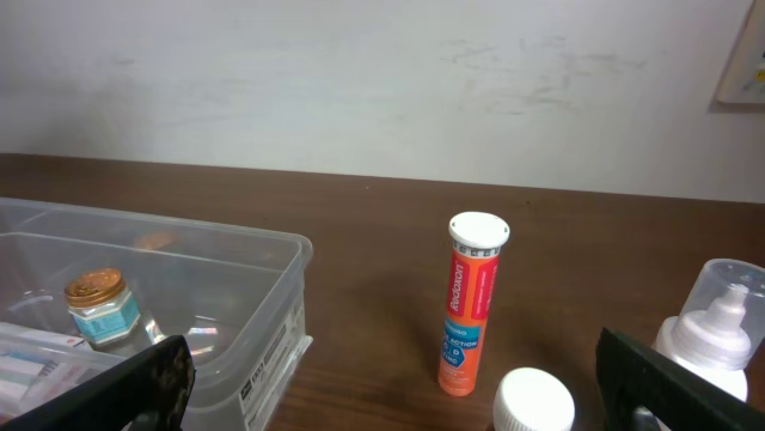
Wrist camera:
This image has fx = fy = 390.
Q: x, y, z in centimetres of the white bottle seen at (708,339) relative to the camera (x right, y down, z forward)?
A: 15.5, 5.9, 18.1
